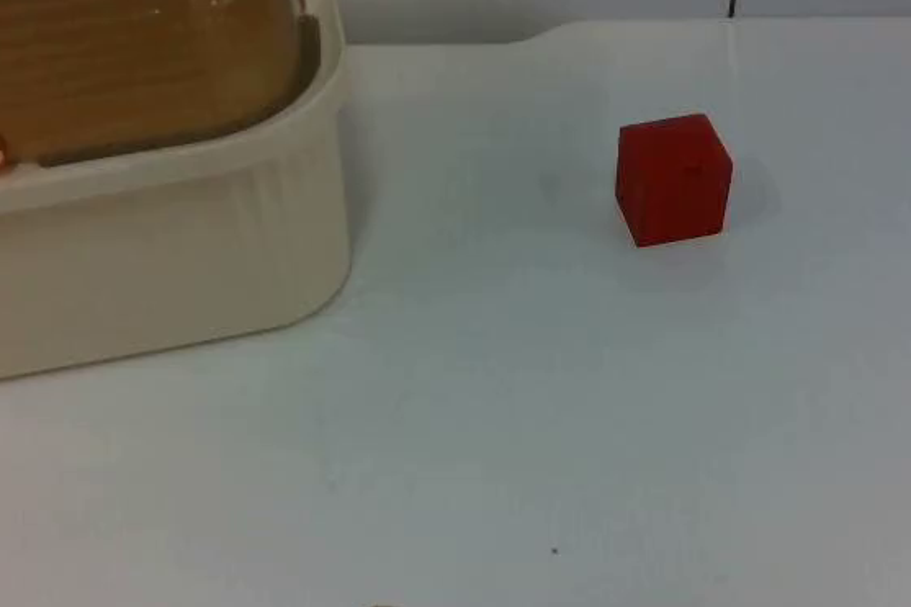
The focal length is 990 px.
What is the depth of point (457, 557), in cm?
44.5
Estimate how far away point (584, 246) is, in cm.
57.6
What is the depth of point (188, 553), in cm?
45.6
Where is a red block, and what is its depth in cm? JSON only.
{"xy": [676, 182], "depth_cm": 53.8}
